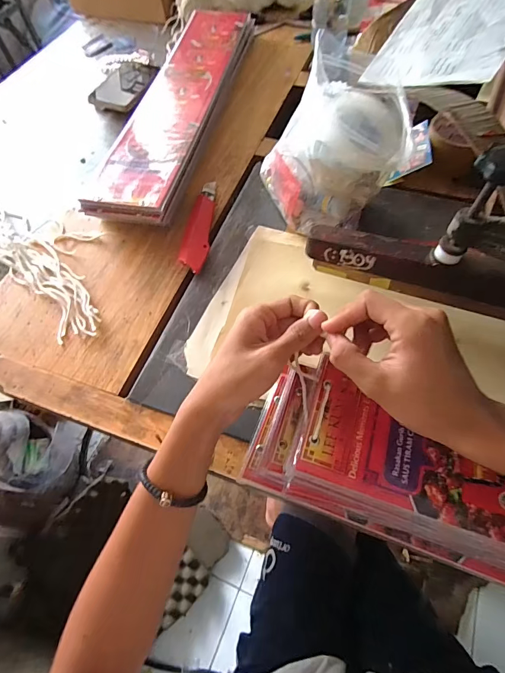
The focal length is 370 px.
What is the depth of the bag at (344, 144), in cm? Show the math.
Opposite edges: (370, 55), (297, 231)
Real size across the view: about 23.2 cm
Apparent size = sqrt((370 - 297)^2 + (231 - 55)^2) = 191 px
Depth = focal length * real size / apparent size = 370 * 23.2 / 191 = 44.9 cm
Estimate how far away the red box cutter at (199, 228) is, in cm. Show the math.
Opposite edges: (214, 182), (191, 271)
Real size across the view: about 11.9 cm
Apparent size = sqrt((214 - 191)^2 + (271 - 182)^2) = 92 px
Depth = focal length * real size / apparent size = 370 * 11.9 / 92 = 47.9 cm
